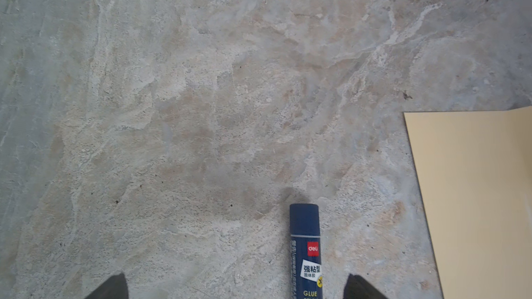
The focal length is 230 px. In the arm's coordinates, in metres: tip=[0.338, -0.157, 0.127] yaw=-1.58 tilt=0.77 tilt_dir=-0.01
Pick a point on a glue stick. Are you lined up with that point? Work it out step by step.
Glue stick: at (305, 274)
Going straight down, the gripper lands at: (233, 257)
Offset right in the image ≈ 0.058 m
Offset up in the image ≈ -0.010 m
Image right, in the arm's axes = (cos(yaw), sin(yaw)) = (cos(-1.58), sin(-1.58)) = (-0.009, -1.000)
Image up, in the arm's axes = (-sin(yaw), cos(yaw)) = (1.000, -0.009)
Move = offset right * image right + offset up * image up = 0.058 * (-0.009, -1.000) + (-0.010) * (1.000, -0.009) = (-0.011, -0.058) m
Target = tip + move = (0.338, -0.157) + (-0.011, -0.058) = (0.327, -0.215) m
Length of the move = sqrt((-0.011)^2 + (-0.058)^2) = 0.059 m
Lined up (within 0.02 m)? 0.059 >= 0.02, so no
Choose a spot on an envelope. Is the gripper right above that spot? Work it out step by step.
Envelope: at (506, 220)
Going straight down, the gripper lands at: (233, 257)
Offset right in the image ≈ 0.257 m
Offset up in the image ≈ 0.029 m
Image right, in the arm's axes = (cos(yaw), sin(yaw)) = (cos(-1.58), sin(-1.58)) = (-0.009, -1.000)
Image up, in the arm's axes = (-sin(yaw), cos(yaw)) = (1.000, -0.009)
Move = offset right * image right + offset up * image up = 0.257 * (-0.009, -1.000) + 0.029 * (1.000, -0.009) = (0.027, -0.257) m
Target = tip + move = (0.338, -0.157) + (0.027, -0.257) = (0.365, -0.414) m
Length of the move = sqrt(0.027^2 + (-0.257)^2) = 0.258 m
Lined up (within 0.02 m)? 0.258 >= 0.02, so no
